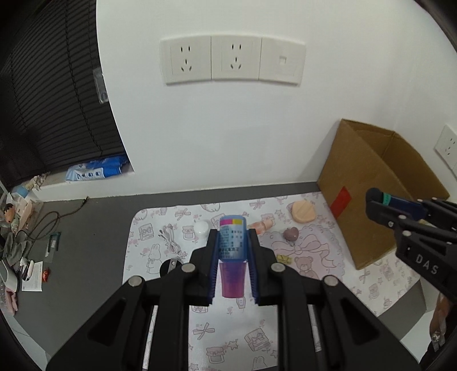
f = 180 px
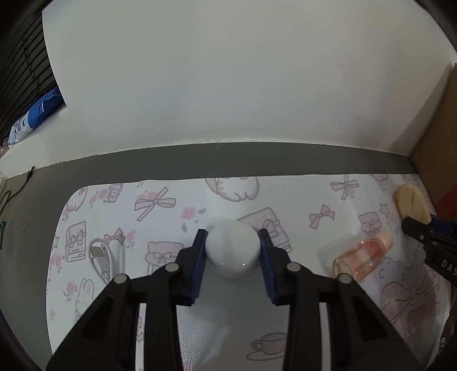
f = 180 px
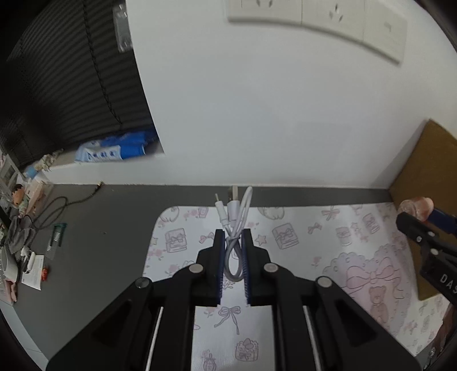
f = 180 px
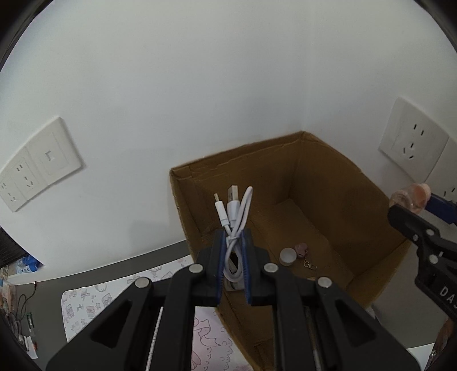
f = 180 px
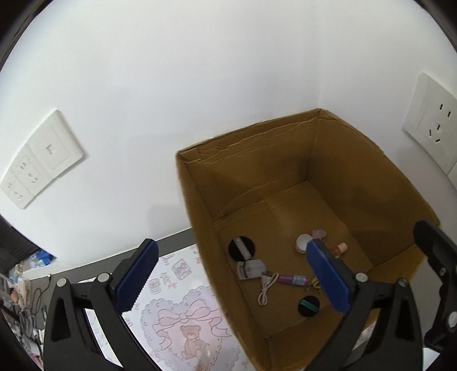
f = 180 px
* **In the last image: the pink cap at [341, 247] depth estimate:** 0.286 meters.
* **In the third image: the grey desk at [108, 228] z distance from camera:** 0.291 meters.
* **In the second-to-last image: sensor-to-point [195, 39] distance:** 0.151 meters.
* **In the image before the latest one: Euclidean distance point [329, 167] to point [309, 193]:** 0.097 meters.
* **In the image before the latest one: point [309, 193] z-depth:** 0.377 meters.
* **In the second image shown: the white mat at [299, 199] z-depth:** 0.146 meters.
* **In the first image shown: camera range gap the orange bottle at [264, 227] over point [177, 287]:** 0.311 meters.
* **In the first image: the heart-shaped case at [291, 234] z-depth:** 0.357 meters.
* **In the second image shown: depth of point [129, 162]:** 0.174 meters.
